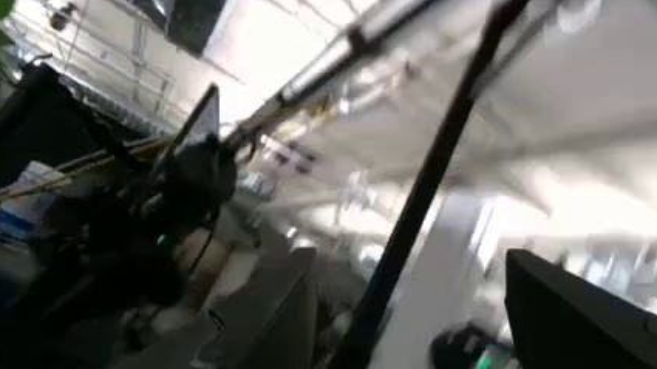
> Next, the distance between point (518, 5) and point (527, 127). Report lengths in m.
Approx. 1.66 meters
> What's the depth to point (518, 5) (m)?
Approx. 0.74 meters
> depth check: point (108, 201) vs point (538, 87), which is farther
Point (538, 87)
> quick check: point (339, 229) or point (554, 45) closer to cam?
Point (554, 45)
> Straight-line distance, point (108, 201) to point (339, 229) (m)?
Approx. 2.89 meters
